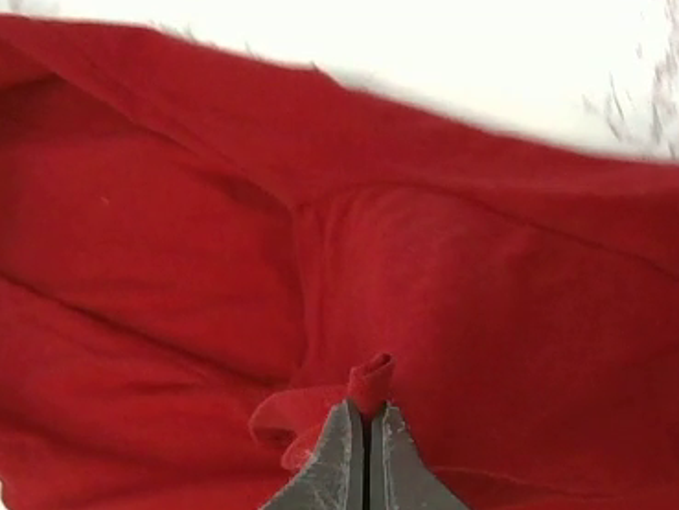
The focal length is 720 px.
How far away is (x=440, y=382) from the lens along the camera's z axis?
27.2cm

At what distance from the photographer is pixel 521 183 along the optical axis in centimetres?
29.4

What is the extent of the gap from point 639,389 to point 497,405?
0.053 m

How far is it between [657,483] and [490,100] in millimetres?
177

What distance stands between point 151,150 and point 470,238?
210 millimetres

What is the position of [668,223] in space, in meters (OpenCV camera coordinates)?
(0.124, -0.012, 0.265)

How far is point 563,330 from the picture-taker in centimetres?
27.1

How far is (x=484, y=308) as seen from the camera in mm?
277

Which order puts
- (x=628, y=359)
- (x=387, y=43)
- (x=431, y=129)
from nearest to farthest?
(x=628, y=359) < (x=431, y=129) < (x=387, y=43)

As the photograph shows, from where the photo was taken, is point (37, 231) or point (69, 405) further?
point (37, 231)

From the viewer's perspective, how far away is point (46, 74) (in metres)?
0.467

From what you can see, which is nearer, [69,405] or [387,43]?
[387,43]

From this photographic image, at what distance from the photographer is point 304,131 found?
0.355m

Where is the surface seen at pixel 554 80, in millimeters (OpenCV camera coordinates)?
(93, -75, 314)

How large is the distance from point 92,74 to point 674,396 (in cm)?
34.8

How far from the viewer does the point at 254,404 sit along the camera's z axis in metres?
0.345

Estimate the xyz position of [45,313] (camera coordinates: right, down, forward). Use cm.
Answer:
(-17.5, 3.6, 43.5)

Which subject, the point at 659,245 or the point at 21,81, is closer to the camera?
the point at 659,245

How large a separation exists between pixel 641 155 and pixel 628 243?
0.041 m

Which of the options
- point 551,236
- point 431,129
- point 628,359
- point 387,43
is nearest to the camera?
point 628,359

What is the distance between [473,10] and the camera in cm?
34.1

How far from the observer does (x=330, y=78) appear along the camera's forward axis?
35.9cm

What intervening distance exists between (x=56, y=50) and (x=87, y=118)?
4.1 centimetres
